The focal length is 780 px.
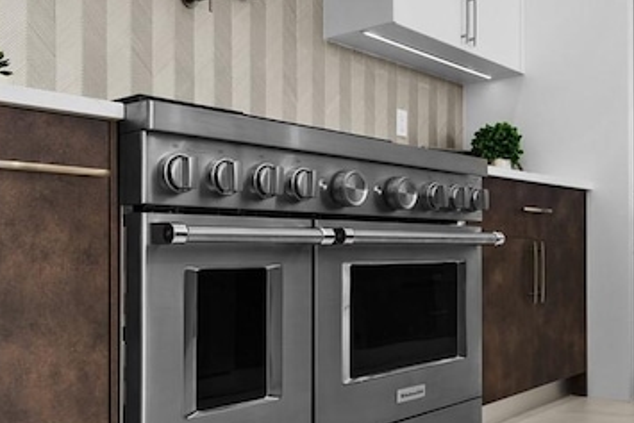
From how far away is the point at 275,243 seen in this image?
1.62 m

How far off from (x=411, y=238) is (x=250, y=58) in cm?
85

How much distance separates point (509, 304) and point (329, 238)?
3.68 feet

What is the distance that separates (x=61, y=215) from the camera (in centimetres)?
137

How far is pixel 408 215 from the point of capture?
6.63ft

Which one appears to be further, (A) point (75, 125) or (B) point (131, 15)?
(B) point (131, 15)

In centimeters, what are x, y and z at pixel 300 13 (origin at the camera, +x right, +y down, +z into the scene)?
(-5, -66, 262)

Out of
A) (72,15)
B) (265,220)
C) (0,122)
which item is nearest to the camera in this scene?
(0,122)

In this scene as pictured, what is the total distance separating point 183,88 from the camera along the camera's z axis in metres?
2.22

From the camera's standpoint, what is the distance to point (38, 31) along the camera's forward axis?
1899 mm

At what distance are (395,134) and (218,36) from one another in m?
0.90

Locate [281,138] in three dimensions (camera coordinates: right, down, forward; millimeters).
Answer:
(-75, -154, 1660)

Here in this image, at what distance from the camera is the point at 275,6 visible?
2.53 metres

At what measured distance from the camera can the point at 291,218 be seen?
1.69 m

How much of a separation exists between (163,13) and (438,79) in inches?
55.7

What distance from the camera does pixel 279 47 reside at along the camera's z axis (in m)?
2.53

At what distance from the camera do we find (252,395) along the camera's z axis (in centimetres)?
160

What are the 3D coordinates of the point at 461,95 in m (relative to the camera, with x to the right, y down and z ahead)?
(0.64, -0.51, 3.41)

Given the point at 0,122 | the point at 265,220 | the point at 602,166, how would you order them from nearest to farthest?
the point at 0,122 < the point at 265,220 < the point at 602,166

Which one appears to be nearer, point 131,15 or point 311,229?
point 311,229

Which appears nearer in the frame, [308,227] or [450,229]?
[308,227]

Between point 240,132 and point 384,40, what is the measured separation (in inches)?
49.8

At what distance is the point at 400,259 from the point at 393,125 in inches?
43.2
